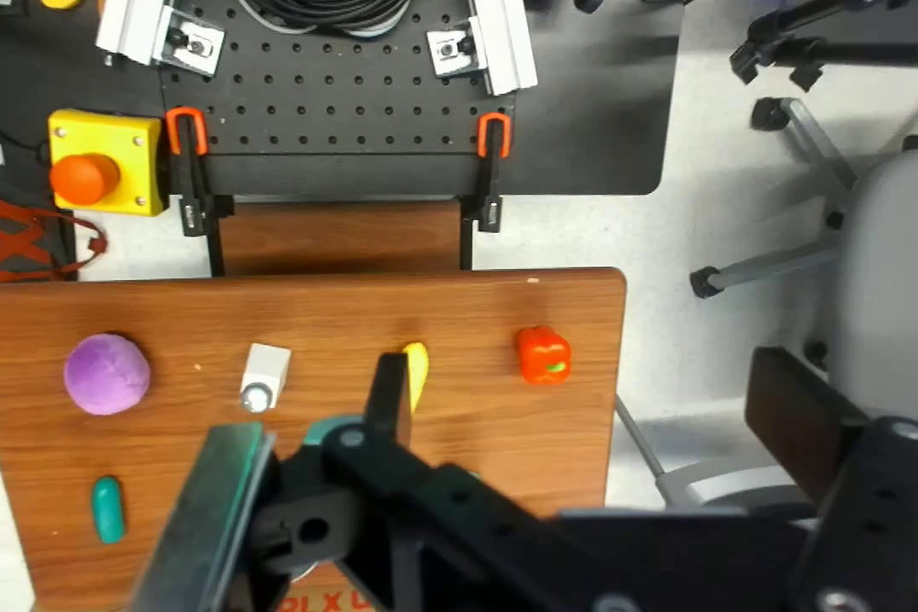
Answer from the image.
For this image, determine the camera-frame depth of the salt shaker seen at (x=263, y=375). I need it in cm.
51.8

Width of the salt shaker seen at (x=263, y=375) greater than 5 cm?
no

